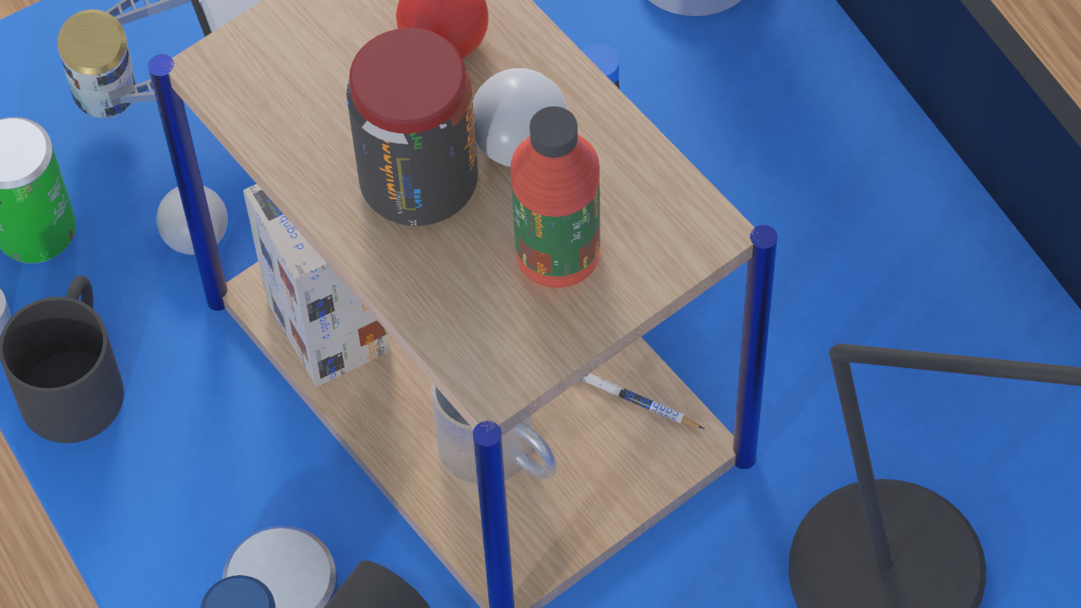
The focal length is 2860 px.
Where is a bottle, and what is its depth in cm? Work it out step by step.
Position in the image: (556, 201)
Edges: (511, 197), (598, 196)
Size in the image = √((598 - 511)² + (197 - 196)²) = 87 px
True size ≈ 5.6 cm
Depth = focal length × true size / size in the image = 2860 × 5.6 / 87 = 184.1 cm
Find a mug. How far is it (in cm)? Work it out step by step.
Position in the image: (62, 366)
Edges: (38, 299), (84, 440)
Size in the image = √((84 - 38)² + (440 - 299)²) = 148 px
True size ≈ 11.6 cm
Depth = focal length × true size / size in the image = 2860 × 11.6 / 148 = 224.2 cm
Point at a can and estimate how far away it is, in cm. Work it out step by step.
Position in the image: (95, 61)
Edges: (65, 71), (129, 55)
Size in the image = √((129 - 65)² + (71 - 55)²) = 66 px
True size ≈ 5.1 cm
Depth = focal length × true size / size in the image = 2860 × 5.1 / 66 = 221.0 cm
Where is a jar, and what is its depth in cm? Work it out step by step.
Position in the image: (412, 127)
Edges: (352, 135), (473, 118)
Size in the image = √((473 - 352)² + (135 - 118)²) = 122 px
True size ≈ 7.9 cm
Depth = focal length × true size / size in the image = 2860 × 7.9 / 122 = 185.2 cm
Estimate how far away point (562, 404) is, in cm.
221.0
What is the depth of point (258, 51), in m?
2.00
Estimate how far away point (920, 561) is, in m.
2.14
